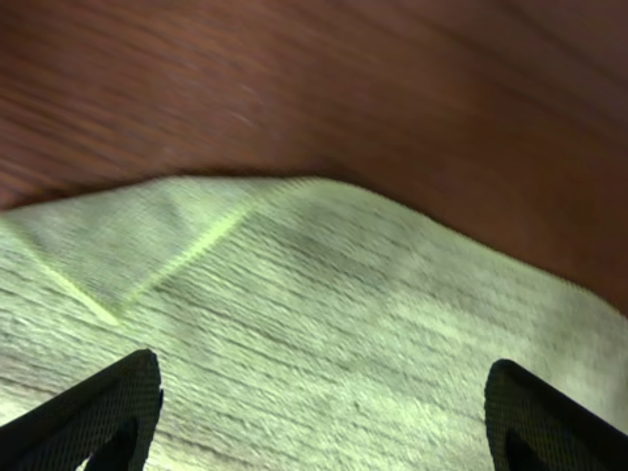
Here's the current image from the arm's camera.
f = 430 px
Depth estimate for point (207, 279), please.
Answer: It's 7.1 in away.
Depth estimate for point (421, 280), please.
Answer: It's 7.7 in away.
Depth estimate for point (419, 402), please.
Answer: It's 7.7 in away.
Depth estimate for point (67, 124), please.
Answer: It's 6.7 in away.
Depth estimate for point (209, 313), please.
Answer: It's 7.1 in away.
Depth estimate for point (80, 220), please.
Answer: It's 6.8 in away.
